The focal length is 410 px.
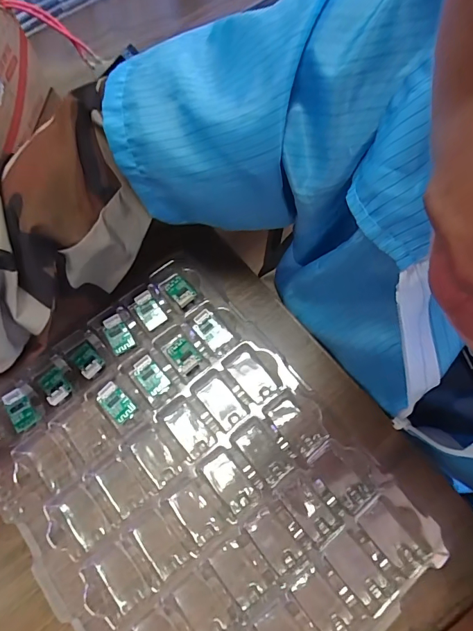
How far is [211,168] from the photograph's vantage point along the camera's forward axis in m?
0.23

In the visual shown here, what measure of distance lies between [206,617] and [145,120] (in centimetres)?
30.3

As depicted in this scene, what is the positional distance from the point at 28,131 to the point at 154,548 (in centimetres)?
37.0

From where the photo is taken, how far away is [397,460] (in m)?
0.29

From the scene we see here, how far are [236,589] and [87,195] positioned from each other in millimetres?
265

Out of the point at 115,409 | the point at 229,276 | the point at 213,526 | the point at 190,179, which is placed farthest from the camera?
the point at 229,276

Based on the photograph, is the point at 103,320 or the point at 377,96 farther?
the point at 103,320

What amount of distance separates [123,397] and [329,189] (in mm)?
203

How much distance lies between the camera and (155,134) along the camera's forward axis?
0.776 feet

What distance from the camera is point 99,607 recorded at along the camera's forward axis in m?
0.26

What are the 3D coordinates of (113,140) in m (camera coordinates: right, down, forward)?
(-0.075, -0.106, 0.250)

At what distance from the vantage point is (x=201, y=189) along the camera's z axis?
247 millimetres

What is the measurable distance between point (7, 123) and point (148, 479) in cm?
32.2

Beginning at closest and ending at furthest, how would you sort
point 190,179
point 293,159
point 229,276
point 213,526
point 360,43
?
point 360,43
point 293,159
point 190,179
point 213,526
point 229,276

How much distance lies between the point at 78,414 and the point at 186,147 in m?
0.21

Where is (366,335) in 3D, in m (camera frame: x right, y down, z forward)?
(0.084, 0.013, 0.265)

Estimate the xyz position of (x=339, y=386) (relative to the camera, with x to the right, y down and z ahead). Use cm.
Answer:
(7.7, 5.3, 30.6)

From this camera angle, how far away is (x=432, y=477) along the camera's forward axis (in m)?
0.28

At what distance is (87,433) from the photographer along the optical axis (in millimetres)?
302

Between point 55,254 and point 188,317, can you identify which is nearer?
point 55,254

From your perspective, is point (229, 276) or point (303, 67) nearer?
point (303, 67)

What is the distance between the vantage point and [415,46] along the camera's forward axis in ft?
0.56

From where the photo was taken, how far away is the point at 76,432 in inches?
11.93
